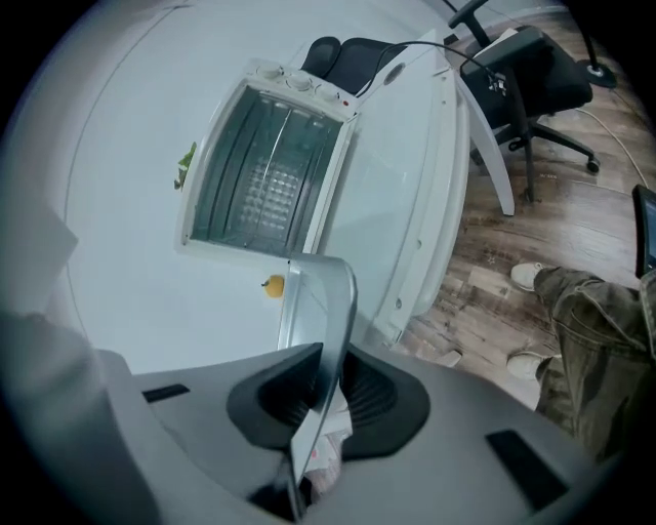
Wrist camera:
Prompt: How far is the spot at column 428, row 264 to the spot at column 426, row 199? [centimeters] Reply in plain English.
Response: approx 5.8cm

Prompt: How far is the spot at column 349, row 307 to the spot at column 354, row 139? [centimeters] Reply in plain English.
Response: approx 31.4cm

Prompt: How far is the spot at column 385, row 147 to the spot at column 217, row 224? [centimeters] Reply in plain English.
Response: approx 44.3cm

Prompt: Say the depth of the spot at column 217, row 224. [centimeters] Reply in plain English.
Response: The depth is 37.5cm.

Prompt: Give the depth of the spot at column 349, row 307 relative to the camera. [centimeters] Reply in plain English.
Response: I'd estimate 8.4cm.

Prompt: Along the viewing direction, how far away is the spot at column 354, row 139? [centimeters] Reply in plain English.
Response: Depth: 24.8cm.

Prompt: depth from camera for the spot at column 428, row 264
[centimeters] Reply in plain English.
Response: The camera is 10.8cm from the spot at column 428, row 264.

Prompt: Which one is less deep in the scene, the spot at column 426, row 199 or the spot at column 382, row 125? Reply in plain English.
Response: The spot at column 426, row 199, it seems.

